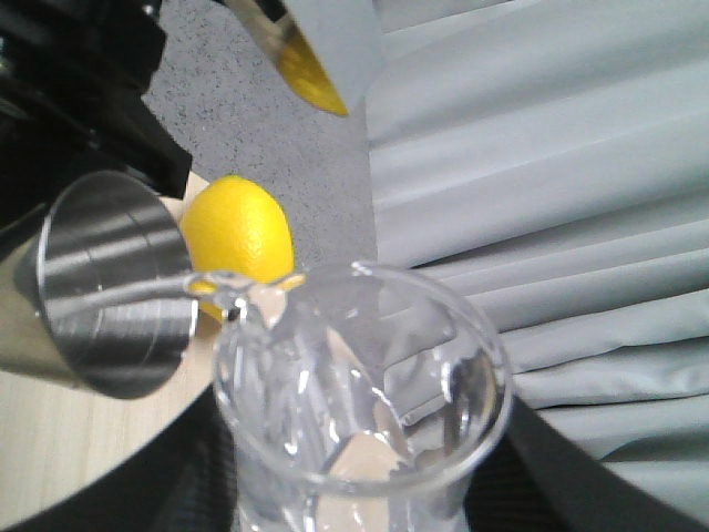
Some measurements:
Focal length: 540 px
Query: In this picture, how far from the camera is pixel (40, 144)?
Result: It's roughly 13.1cm from the lens.
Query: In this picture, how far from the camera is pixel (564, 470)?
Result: It's roughly 7.6cm from the lens.
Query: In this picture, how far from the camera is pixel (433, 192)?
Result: It's roughly 70.5cm from the lens.
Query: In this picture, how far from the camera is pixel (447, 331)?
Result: It's roughly 10.5cm from the lens.
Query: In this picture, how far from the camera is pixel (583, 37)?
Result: It's roughly 67.9cm from the lens.
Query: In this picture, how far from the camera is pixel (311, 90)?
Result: It's roughly 13.9cm from the lens.
